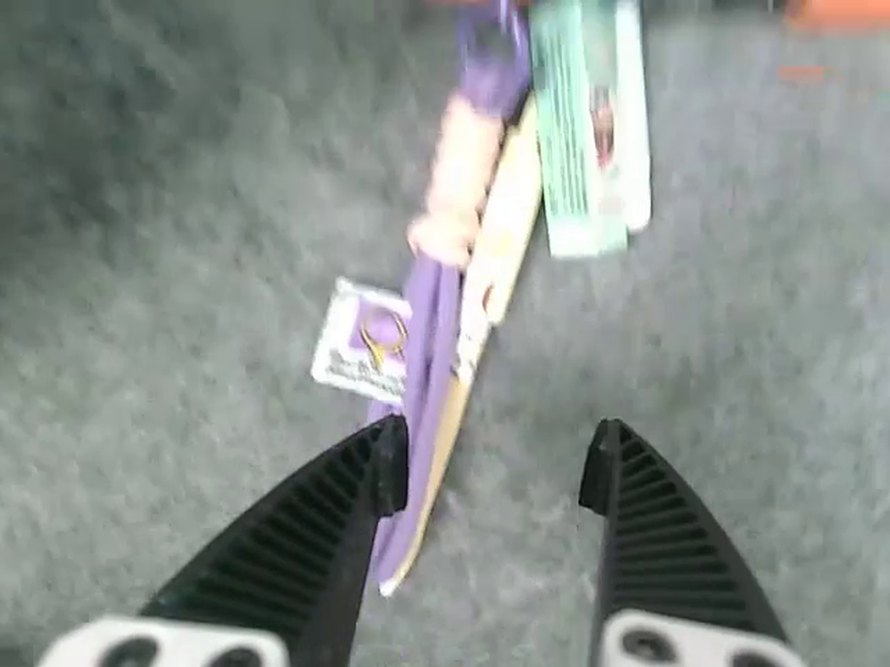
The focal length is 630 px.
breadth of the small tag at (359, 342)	0.023 meters
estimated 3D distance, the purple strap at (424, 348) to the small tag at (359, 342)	0.019 meters
